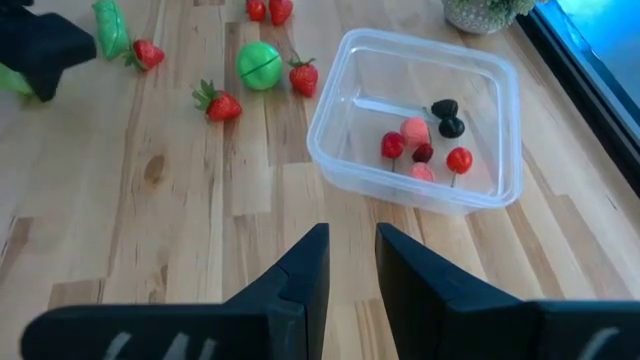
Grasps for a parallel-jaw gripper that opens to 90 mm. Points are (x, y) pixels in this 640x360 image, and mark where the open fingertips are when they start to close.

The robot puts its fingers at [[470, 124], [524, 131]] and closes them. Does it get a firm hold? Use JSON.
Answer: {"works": true}

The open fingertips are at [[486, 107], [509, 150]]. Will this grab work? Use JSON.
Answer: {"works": false, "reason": "finger_hits_object"}

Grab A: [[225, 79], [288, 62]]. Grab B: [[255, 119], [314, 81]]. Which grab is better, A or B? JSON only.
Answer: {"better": "A", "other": "misses"}

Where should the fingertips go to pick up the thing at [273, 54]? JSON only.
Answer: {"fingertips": [[230, 95], [289, 60]]}

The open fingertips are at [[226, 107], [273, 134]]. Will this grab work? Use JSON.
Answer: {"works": false, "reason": "finger_hits_object"}

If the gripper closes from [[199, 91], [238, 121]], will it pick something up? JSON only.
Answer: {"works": true}

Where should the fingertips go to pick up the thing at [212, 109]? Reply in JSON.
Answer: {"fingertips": [[202, 121], [243, 101]]}

